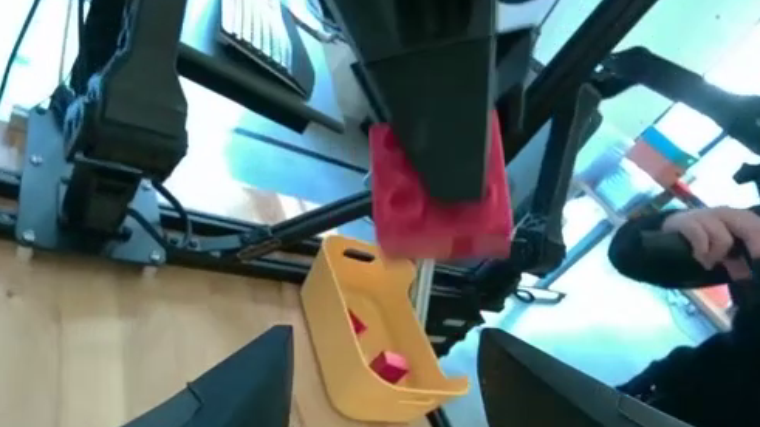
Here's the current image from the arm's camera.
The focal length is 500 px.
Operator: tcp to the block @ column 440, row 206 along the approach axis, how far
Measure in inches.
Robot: About 1.2 in.
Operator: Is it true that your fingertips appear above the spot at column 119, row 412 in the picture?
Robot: Yes.
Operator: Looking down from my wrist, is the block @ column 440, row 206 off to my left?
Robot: no
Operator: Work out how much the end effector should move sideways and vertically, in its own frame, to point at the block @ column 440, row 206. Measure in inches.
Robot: Right 0.7 in and up 0.9 in.
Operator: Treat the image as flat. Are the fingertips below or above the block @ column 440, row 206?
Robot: Below.
